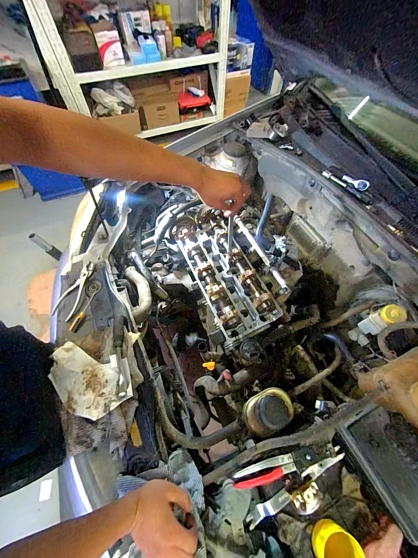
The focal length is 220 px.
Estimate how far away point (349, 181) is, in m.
0.631
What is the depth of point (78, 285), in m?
0.679
